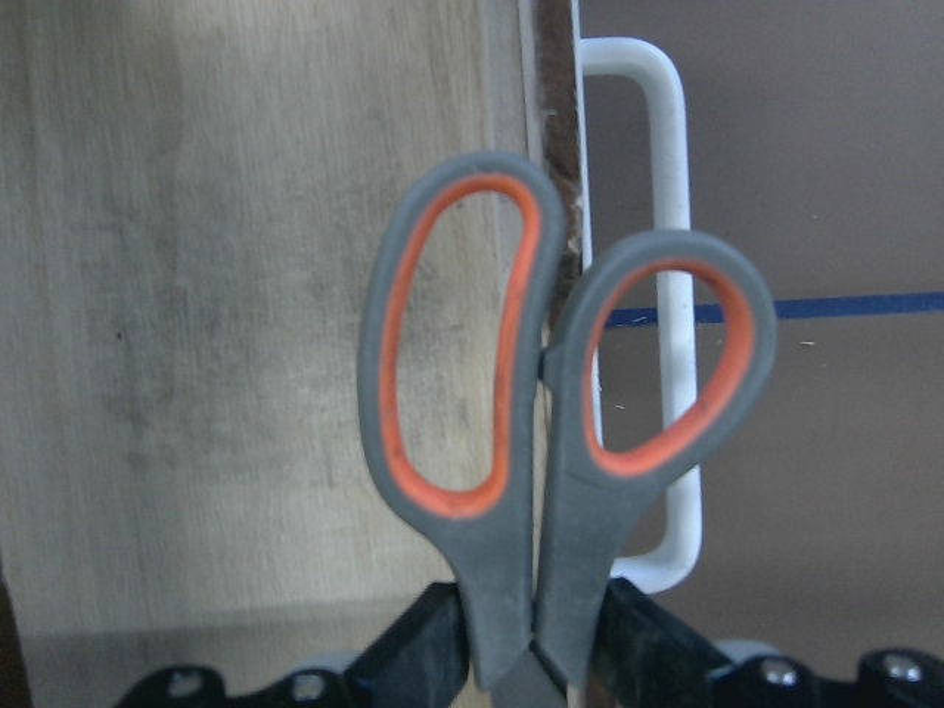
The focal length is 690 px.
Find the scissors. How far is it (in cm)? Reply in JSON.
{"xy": [533, 630], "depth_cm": 14.0}
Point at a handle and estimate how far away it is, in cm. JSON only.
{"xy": [480, 527], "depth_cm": 13.3}
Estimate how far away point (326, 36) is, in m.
0.229
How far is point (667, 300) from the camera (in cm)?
22.9
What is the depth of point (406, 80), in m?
0.231
